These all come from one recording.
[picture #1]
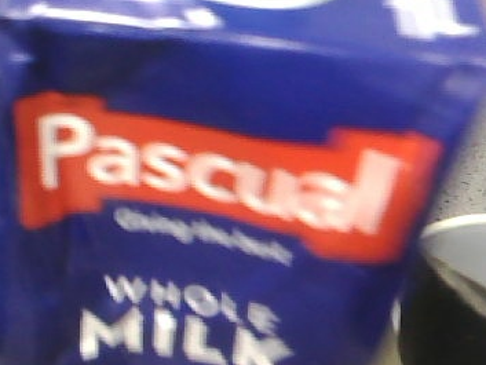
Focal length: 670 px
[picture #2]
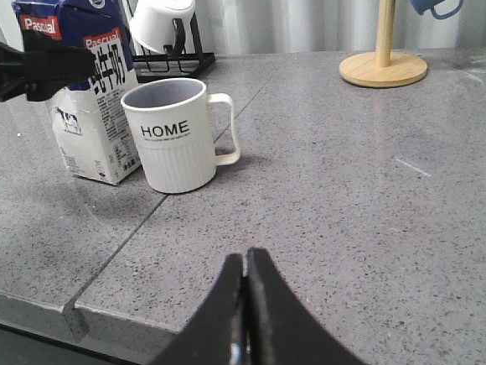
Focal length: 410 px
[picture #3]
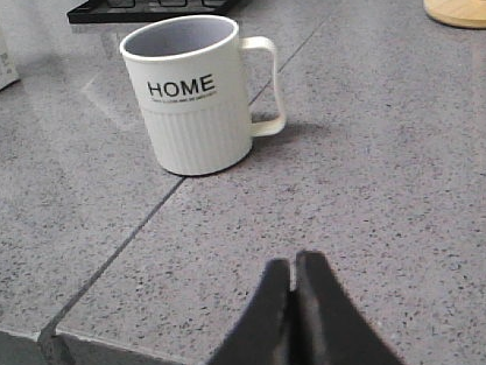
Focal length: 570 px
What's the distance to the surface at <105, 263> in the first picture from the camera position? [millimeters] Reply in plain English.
I'd estimate 102 mm.

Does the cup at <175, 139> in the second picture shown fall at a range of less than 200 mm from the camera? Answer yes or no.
No.

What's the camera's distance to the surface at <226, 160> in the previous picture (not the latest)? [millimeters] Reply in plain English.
Depth: 444 mm.

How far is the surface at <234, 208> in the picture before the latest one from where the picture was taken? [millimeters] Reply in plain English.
The depth is 392 mm.

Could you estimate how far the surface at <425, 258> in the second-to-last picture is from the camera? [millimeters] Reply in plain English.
The camera is 311 mm from the surface at <425, 258> in the second-to-last picture.

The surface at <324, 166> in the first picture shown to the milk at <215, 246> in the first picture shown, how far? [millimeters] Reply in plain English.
21 mm or so.

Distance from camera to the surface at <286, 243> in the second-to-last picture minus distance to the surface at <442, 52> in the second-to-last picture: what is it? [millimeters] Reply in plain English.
Estimated -343 mm.

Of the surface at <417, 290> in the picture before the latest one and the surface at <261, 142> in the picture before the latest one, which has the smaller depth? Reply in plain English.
That's the surface at <417, 290> in the picture before the latest one.

